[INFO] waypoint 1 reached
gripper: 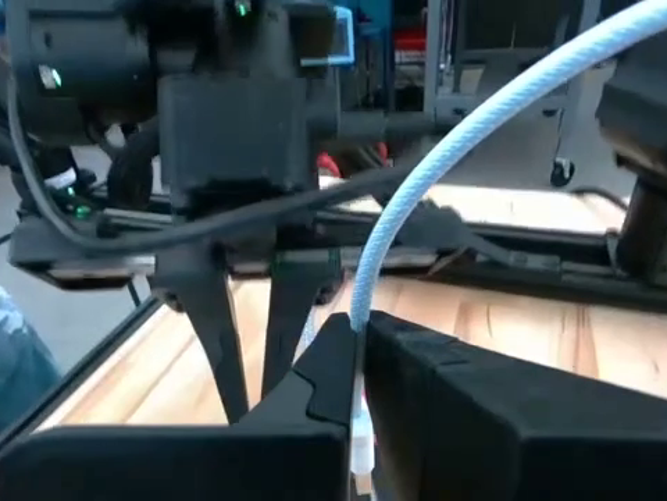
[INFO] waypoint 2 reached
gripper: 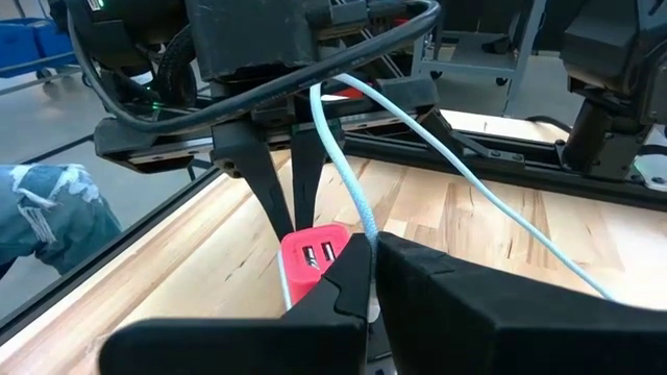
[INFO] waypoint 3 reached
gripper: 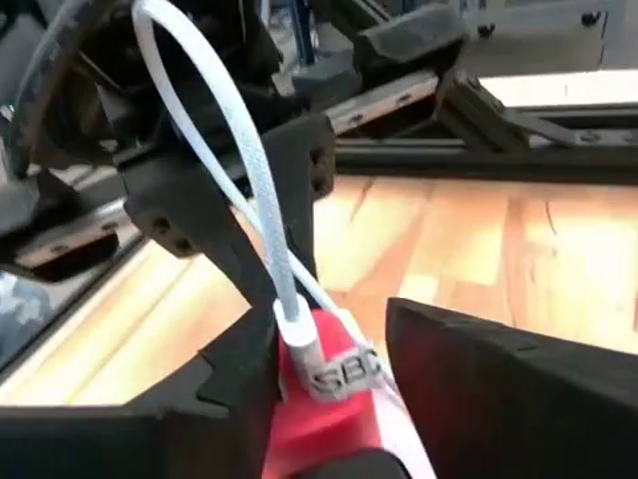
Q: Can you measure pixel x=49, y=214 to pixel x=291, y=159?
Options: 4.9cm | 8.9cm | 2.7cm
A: 8.9cm
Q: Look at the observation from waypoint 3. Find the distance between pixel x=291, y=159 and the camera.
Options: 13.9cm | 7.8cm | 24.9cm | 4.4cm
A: 13.9cm
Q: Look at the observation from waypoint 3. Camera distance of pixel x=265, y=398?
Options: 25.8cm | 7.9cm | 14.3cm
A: 7.9cm
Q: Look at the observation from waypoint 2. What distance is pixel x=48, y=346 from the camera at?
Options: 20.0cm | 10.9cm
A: 20.0cm
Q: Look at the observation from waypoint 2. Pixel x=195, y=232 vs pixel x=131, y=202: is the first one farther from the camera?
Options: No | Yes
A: No
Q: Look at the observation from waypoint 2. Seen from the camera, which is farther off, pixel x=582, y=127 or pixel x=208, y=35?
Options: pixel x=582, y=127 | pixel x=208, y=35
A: pixel x=582, y=127
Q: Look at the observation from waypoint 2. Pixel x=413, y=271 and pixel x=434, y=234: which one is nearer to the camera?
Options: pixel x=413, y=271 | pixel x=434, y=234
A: pixel x=413, y=271
